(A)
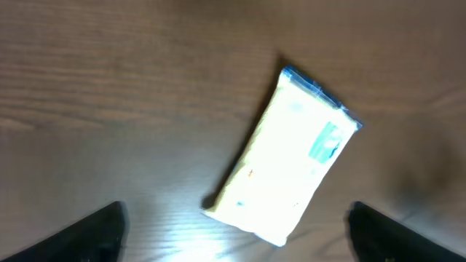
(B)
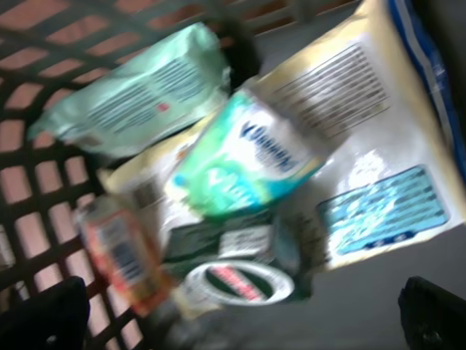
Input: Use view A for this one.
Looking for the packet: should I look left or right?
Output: right
